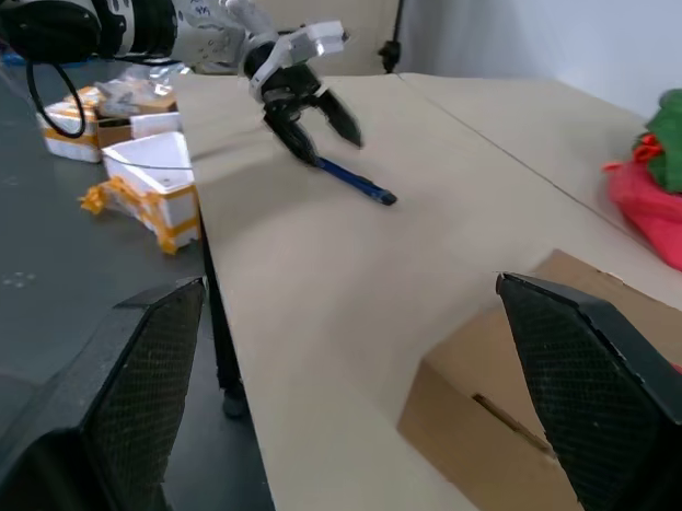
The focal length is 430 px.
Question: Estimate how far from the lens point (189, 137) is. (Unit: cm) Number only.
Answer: 51.1

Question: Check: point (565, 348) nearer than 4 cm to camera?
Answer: nope

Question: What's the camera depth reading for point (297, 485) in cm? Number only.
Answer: 20.4

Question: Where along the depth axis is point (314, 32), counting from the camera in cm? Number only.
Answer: 37.5

